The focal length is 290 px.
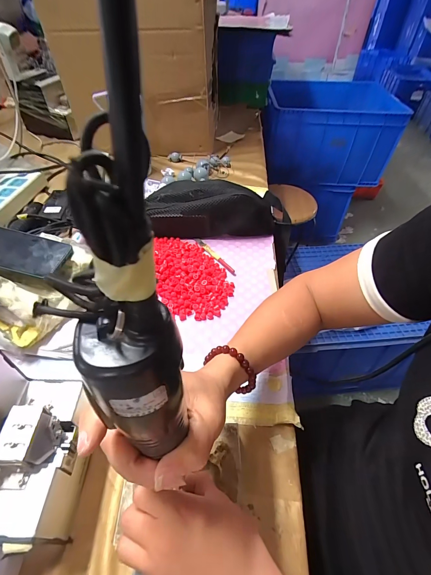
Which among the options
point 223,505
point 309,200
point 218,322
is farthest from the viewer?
point 309,200

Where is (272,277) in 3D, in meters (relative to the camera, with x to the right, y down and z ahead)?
(0.100, -0.018, 0.515)

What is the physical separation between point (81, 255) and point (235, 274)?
26.8 centimetres

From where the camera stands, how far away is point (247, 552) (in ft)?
0.667

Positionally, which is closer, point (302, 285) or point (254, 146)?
point (302, 285)

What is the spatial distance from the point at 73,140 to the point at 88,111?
0.498 feet

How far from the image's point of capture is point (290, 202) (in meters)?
1.363

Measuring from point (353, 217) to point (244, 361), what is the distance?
234.0 cm

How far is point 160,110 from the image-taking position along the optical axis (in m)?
0.827

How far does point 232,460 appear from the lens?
30.0cm

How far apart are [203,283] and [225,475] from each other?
0.278 meters

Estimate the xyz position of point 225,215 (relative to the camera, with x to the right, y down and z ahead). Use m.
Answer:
(0.019, -0.139, 0.563)

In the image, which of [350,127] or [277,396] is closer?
[277,396]

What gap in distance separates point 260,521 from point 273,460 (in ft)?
0.189

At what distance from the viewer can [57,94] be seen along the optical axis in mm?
1040

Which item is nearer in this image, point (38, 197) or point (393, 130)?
point (38, 197)

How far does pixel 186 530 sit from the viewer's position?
20.9cm

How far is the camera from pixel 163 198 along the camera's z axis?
1.943ft

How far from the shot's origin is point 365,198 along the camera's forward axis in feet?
8.071

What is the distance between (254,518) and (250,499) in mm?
16

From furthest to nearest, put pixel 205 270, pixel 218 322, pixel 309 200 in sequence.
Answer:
pixel 309 200 → pixel 205 270 → pixel 218 322

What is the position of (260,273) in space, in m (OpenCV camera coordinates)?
(0.080, -0.025, 0.524)

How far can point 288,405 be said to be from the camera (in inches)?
13.92
